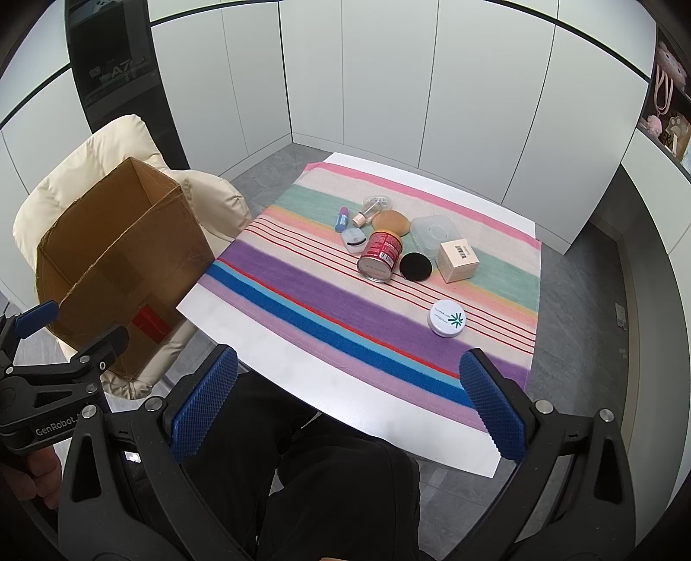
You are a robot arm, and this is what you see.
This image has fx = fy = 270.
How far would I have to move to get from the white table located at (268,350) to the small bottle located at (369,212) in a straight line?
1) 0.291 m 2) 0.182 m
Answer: 1
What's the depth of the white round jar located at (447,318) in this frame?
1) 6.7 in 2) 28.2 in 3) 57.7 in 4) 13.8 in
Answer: 4
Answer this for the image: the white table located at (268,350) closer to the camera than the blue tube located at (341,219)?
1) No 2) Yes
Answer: 2
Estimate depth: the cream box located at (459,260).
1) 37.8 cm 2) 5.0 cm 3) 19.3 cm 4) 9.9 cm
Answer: 1
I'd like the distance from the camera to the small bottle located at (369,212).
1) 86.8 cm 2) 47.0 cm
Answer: 2
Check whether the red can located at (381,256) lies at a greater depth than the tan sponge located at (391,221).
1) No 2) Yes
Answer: 1
